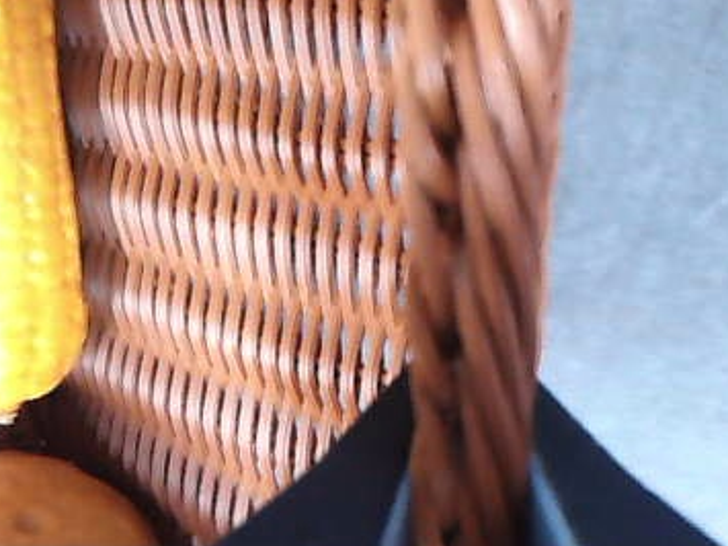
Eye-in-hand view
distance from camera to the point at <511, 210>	91 mm
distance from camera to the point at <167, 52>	199 mm
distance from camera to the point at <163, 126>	204 mm
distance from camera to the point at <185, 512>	224 mm
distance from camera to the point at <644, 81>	258 mm
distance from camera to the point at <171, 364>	218 mm
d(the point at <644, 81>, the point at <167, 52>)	136 mm
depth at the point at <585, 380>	290 mm
